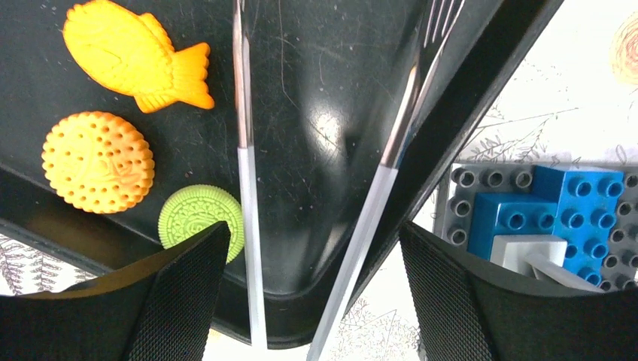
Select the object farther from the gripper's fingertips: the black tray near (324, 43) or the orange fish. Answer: the orange fish
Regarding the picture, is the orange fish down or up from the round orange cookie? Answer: up
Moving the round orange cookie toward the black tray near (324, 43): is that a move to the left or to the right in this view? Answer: right
